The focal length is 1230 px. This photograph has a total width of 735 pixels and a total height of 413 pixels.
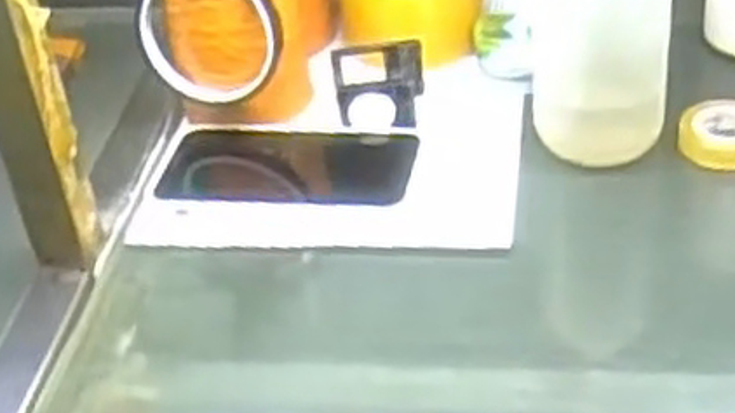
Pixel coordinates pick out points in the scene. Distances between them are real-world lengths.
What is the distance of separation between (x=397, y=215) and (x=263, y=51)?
12.5 cm

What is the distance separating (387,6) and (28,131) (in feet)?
0.86

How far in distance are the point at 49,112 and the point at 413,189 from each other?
7.82 inches

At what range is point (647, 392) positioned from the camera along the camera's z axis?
558 mm

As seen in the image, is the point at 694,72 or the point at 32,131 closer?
the point at 32,131

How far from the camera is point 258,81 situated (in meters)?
0.71

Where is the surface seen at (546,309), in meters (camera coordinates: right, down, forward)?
(0.089, 0.051, 0.614)

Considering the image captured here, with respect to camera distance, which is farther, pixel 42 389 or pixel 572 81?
pixel 572 81

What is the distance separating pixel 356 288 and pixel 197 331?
84 millimetres

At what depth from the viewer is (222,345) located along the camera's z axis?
0.61 meters

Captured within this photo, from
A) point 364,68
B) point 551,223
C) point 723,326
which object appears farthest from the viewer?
point 364,68

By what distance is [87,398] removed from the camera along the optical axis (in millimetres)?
595

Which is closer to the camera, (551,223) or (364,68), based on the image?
(551,223)

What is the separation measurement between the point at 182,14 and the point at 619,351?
31.4 cm

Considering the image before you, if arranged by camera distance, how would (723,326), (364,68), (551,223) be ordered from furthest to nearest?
(364,68), (551,223), (723,326)

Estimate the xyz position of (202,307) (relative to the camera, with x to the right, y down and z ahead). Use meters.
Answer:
(-0.085, 0.052, 0.637)

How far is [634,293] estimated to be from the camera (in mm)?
623

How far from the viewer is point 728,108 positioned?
69.2 centimetres

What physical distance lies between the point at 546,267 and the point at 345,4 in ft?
0.79

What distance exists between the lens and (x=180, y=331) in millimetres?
625

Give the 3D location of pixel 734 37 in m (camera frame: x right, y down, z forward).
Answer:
(0.225, -0.104, 0.762)

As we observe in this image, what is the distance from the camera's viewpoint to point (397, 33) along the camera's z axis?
2.541 ft

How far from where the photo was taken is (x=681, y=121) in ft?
2.31
